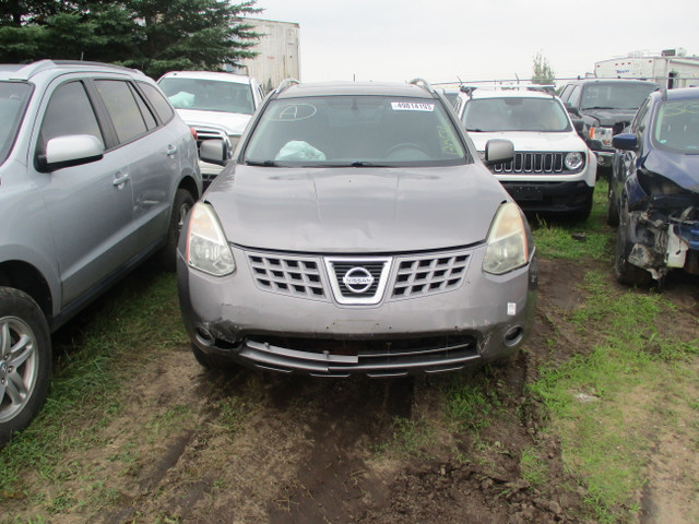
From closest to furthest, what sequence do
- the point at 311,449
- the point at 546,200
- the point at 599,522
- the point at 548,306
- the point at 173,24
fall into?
1. the point at 599,522
2. the point at 311,449
3. the point at 548,306
4. the point at 546,200
5. the point at 173,24

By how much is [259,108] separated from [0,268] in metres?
2.17

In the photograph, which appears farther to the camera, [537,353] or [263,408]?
[537,353]

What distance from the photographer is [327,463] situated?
8.98 feet

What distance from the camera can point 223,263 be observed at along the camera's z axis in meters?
2.86

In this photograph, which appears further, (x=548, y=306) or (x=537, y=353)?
(x=548, y=306)

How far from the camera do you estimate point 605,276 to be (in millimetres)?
5395

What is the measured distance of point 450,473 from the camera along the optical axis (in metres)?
2.67

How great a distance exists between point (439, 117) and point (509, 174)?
3.04 meters

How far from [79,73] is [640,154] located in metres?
4.55

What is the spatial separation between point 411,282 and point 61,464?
69.5 inches

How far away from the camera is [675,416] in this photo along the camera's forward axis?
3129 mm

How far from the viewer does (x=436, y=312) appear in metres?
2.68

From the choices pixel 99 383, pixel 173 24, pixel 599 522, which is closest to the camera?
pixel 599 522

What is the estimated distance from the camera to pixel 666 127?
18.1ft

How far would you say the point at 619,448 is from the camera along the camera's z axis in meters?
2.85

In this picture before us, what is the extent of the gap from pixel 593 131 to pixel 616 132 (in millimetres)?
2804

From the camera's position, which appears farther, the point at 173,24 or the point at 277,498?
the point at 173,24

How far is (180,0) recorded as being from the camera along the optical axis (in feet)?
53.9

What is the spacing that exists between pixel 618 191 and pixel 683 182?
204 centimetres

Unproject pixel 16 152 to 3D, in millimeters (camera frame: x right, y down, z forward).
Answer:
(-1709, -564, 3131)

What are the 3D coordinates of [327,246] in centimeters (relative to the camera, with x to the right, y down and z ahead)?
(-10, -7, 276)

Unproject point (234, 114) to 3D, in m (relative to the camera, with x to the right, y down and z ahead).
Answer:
(-1.73, -2.23, 9.17)
